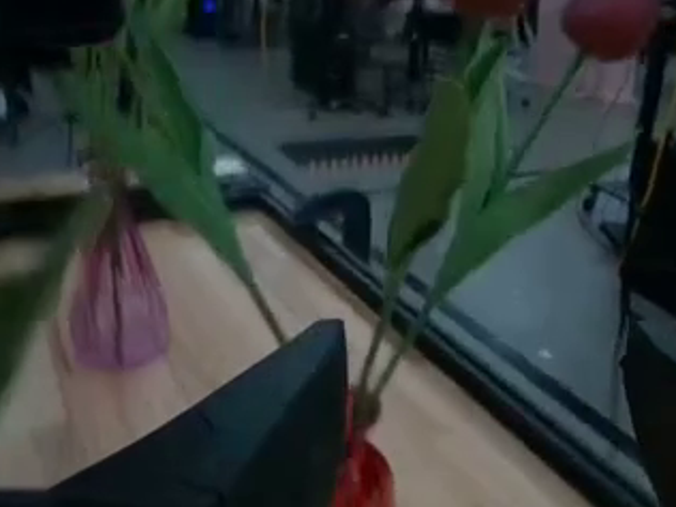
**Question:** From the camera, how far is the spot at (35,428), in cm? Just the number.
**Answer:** 46.5

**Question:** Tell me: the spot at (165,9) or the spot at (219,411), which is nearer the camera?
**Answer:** spot at (219,411)

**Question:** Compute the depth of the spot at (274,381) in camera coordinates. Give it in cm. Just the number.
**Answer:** 8.4

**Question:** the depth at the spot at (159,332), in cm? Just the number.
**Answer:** 53.8

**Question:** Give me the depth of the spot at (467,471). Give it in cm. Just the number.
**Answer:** 43.4

